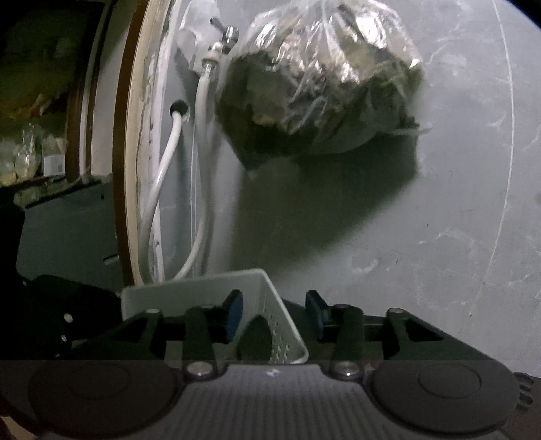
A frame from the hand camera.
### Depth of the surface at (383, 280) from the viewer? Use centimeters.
37.0 centimeters

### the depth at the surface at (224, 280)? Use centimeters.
19.9 centimeters

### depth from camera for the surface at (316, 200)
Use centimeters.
40.9 centimeters

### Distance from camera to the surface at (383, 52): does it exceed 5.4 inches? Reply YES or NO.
YES

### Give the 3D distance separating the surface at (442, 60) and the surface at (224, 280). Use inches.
15.9 inches

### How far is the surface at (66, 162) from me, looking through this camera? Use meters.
1.117 meters

